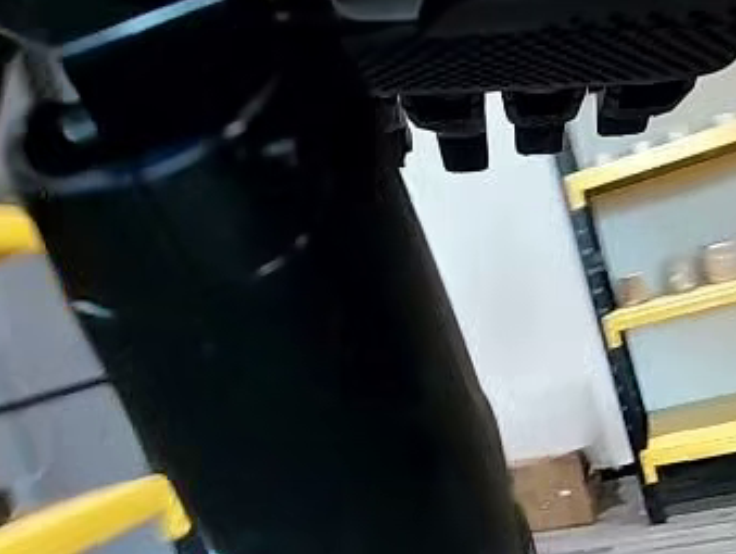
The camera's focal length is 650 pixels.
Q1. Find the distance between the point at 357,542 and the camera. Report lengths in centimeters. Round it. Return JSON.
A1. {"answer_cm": 6}

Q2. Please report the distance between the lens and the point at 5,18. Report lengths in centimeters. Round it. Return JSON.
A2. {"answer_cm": 6}

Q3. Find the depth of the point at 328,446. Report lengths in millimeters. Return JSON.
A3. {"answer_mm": 57}

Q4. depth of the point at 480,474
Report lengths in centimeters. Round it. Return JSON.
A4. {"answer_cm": 6}

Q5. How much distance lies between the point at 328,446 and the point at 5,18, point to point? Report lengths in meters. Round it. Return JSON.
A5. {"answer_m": 0.04}

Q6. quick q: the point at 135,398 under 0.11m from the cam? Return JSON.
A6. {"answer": true}

